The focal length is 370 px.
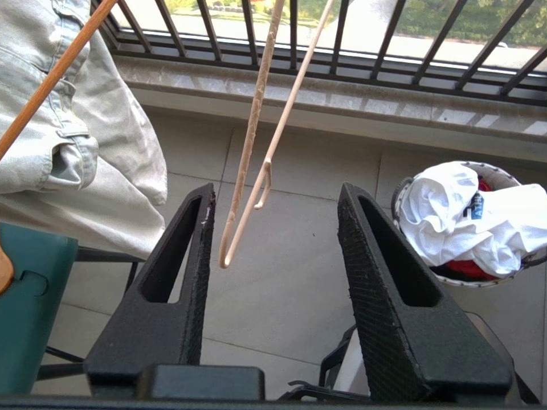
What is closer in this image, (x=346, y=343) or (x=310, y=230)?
(x=346, y=343)

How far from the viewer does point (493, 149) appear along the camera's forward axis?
1317mm

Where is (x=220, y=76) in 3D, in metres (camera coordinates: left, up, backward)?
(0.181, 0.438, -1.259)

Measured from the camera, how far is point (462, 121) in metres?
1.181

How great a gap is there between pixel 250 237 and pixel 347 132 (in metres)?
0.524

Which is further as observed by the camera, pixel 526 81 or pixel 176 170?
pixel 176 170

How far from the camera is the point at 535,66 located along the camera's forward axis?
1010 millimetres

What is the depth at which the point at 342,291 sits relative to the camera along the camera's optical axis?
4.407 feet

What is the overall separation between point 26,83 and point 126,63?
963 mm

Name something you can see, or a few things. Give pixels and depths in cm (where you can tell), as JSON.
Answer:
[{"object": "laundry basket", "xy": [449, 281]}, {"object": "spare wooden hanger", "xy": [1, 277]}, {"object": "white garment", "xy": [472, 222], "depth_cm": 99.1}]

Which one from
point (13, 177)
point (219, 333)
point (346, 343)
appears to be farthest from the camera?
point (219, 333)

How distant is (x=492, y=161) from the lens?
4.577 feet

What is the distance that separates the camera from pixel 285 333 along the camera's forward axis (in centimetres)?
133.4

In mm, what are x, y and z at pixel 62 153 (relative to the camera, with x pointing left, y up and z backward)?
(272, 67, -459)

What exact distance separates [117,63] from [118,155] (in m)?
0.702

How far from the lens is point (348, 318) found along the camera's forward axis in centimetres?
133.0

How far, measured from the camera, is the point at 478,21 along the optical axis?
94.0cm

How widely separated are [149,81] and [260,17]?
0.463m
